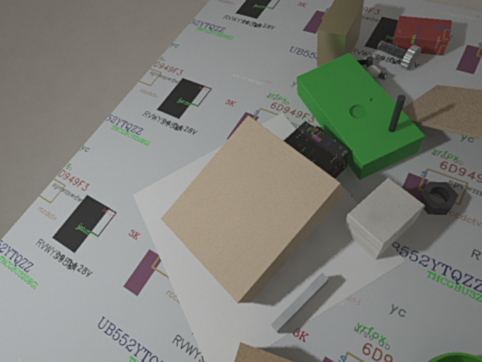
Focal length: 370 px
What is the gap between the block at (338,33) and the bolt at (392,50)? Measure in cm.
4.2 cm.
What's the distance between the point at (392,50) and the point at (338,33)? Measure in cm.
10.3 cm.
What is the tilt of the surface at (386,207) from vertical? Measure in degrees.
90 degrees.
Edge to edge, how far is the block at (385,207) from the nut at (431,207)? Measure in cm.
2.3 cm.
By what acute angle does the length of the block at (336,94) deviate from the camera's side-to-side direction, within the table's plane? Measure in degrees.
67 degrees.
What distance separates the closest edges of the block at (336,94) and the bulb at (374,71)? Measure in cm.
1.8 cm.
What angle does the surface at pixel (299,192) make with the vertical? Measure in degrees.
74 degrees.
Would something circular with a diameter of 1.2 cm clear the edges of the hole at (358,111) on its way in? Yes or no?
Yes.
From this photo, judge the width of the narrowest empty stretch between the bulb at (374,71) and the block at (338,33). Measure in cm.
3.9 cm.
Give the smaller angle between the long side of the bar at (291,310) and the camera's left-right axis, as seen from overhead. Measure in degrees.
42 degrees.
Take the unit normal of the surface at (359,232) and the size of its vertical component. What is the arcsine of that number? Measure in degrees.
0 degrees.
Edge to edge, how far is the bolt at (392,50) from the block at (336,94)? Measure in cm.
5.8 cm.
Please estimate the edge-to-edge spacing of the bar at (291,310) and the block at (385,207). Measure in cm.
6.5 cm.
